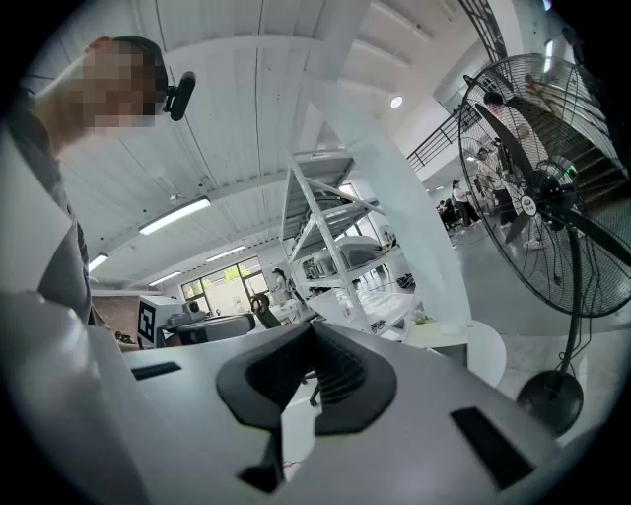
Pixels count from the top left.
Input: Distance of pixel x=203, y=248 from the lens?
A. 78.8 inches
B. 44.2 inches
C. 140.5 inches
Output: C
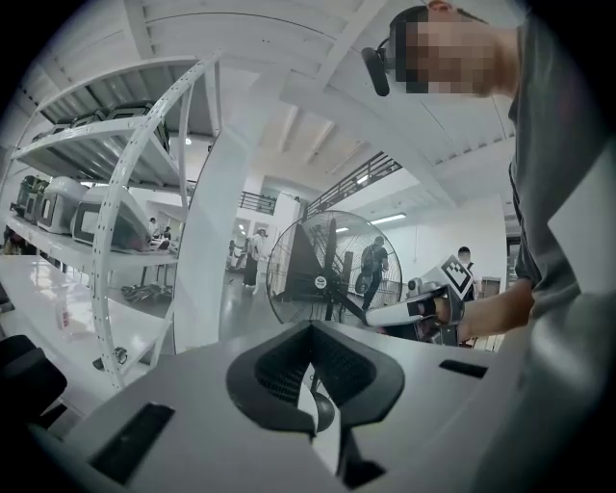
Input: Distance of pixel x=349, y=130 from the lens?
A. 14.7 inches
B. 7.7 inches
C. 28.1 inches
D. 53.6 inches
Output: D
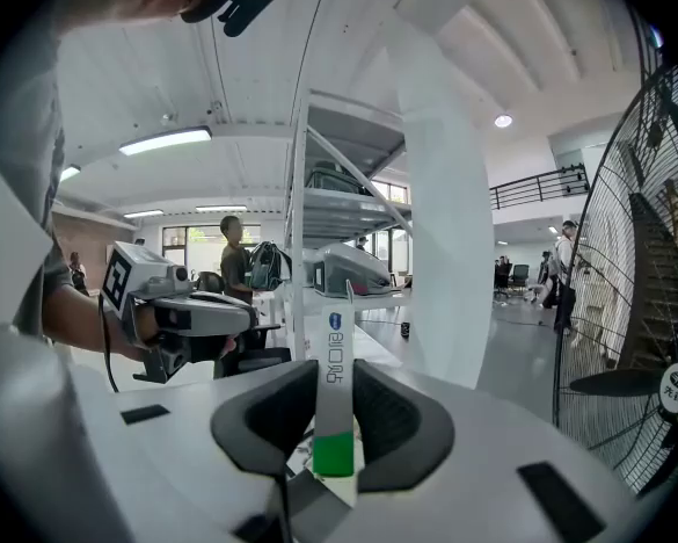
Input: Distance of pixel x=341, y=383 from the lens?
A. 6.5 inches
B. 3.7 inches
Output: B
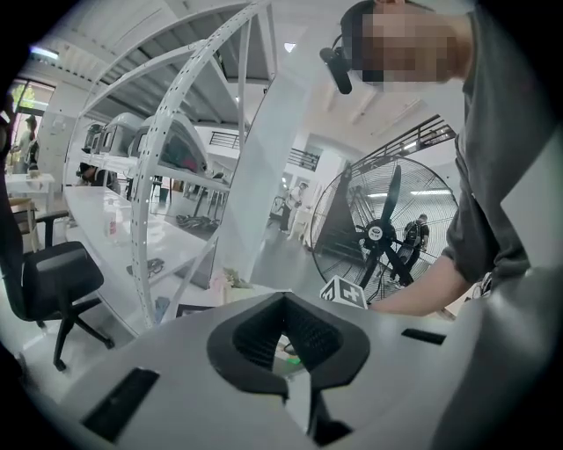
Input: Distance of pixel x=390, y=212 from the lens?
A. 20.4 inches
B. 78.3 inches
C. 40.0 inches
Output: A
